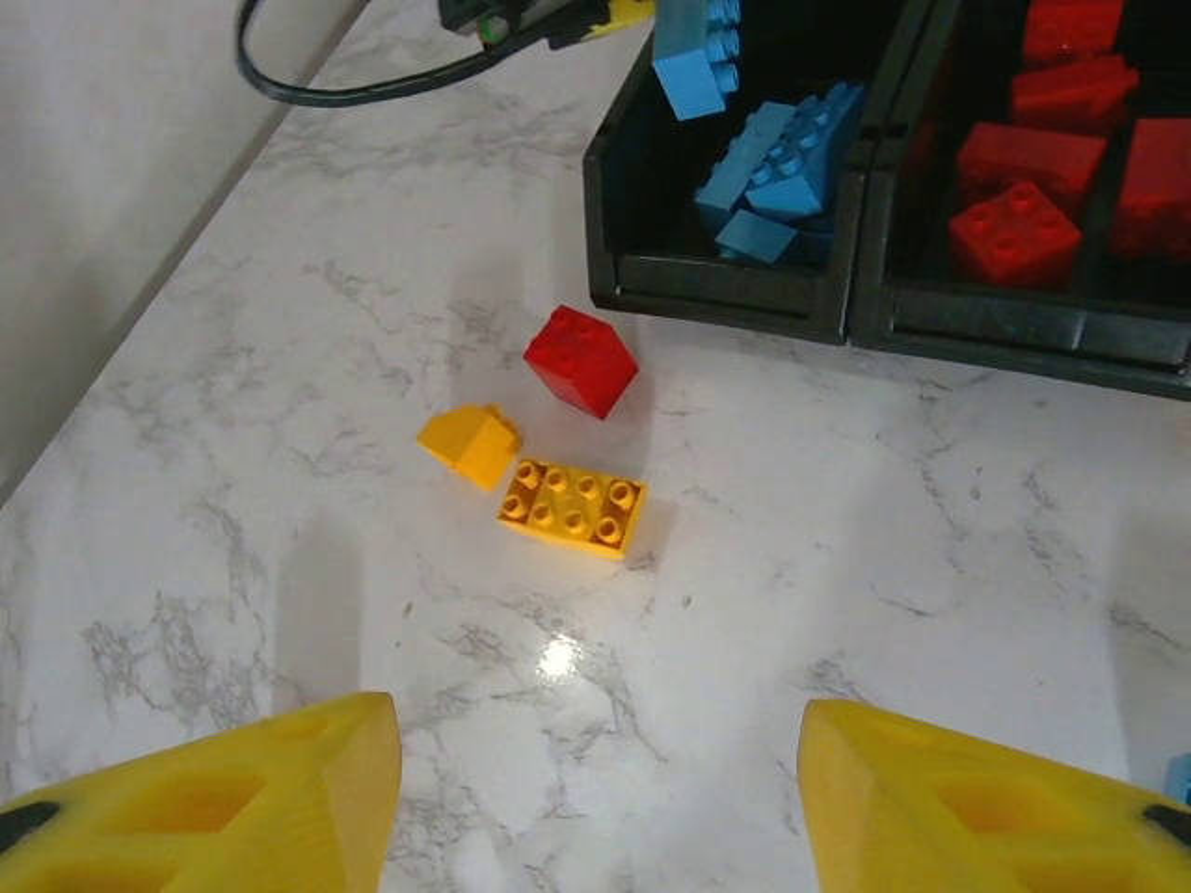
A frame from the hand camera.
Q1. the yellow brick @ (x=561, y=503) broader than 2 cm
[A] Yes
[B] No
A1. A

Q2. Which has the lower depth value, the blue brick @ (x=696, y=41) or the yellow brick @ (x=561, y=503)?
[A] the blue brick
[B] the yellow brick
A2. A

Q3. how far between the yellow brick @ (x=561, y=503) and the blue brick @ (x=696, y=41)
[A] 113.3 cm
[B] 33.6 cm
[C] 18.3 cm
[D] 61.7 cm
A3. C

